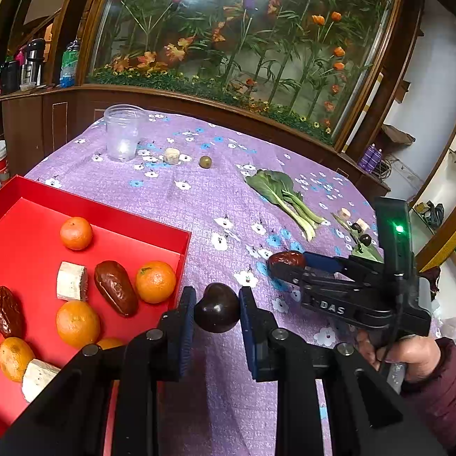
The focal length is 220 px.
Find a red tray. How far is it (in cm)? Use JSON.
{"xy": [85, 201], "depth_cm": 18.9}
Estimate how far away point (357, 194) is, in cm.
62.2
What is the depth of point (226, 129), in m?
0.604
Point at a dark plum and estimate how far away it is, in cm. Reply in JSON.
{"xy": [217, 309], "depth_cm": 10.4}
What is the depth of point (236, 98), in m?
1.111
